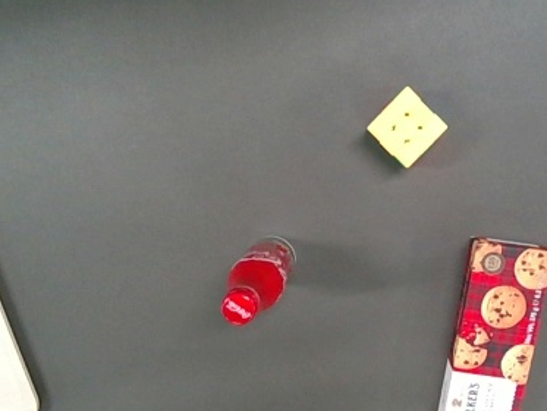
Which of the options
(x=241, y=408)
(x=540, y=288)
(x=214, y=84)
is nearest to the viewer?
(x=540, y=288)

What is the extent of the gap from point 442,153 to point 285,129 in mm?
169

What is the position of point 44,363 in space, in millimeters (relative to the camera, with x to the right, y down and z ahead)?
(-267, 187, 692)

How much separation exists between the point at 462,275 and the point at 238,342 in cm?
26.8

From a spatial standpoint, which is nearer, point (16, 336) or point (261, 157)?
point (261, 157)

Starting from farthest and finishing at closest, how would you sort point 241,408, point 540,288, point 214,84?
point 241,408 > point 214,84 > point 540,288

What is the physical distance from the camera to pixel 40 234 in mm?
672

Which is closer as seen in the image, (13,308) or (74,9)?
(74,9)

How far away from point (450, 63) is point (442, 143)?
3.19 inches

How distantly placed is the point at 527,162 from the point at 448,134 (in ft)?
0.298

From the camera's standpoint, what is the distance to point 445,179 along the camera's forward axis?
597 millimetres

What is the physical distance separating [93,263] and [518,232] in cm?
47.7

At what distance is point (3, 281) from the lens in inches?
26.99

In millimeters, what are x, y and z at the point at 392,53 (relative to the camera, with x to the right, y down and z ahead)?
(124, -157, 591)

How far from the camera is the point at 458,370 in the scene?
0.579m

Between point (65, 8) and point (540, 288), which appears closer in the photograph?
point (540, 288)

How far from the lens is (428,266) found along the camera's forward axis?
61.0 centimetres

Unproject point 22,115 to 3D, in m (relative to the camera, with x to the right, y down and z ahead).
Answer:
(-0.264, -0.094, 0.657)

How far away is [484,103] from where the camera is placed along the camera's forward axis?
0.581 metres

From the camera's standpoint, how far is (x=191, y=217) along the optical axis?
644 millimetres

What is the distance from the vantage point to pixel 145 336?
0.670 m

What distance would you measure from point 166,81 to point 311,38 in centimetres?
15.9

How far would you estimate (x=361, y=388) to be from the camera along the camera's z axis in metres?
0.638
